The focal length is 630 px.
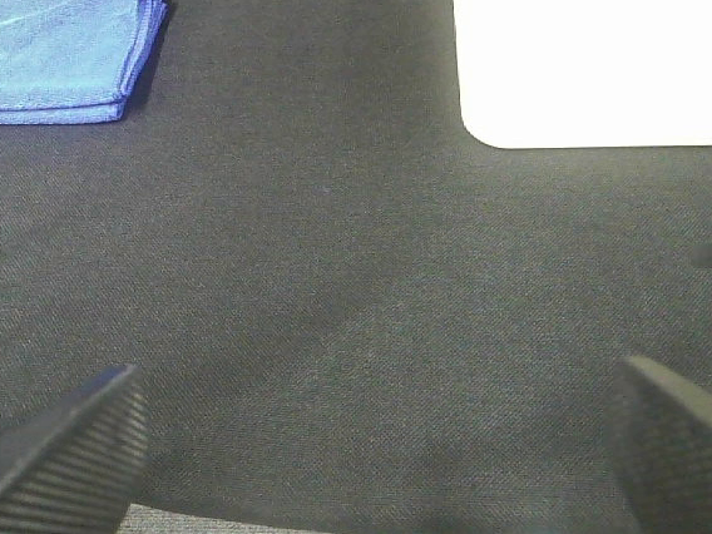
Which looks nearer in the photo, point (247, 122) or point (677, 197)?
point (677, 197)

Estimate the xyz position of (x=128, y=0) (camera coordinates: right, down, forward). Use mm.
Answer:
(-189, -221, 523)

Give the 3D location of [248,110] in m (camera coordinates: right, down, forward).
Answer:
(-0.080, -0.117, 0.468)

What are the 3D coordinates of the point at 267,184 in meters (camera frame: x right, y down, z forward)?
(-0.061, -0.056, 0.430)

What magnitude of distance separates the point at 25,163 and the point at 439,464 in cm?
34.8

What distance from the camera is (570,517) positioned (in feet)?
1.026

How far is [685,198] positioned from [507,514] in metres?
0.238

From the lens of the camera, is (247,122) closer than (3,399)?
No

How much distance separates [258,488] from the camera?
0.327 meters

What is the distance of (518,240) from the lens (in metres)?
0.398

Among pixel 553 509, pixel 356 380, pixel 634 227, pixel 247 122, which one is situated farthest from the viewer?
pixel 247 122

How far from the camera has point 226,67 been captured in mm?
495

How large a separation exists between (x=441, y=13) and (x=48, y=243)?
0.351 metres

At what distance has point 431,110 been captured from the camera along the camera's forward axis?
46.1 cm

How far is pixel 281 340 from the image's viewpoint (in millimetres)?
369

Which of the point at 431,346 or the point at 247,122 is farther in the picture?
the point at 247,122

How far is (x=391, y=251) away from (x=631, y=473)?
11.47 inches

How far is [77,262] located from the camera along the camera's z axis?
0.404m

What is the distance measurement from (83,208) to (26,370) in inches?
4.51

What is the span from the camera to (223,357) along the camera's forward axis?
36.5cm

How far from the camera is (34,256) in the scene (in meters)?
0.408

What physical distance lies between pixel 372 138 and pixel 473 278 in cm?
13.3

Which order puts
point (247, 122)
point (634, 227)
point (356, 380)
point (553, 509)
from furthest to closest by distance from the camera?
point (247, 122), point (634, 227), point (356, 380), point (553, 509)
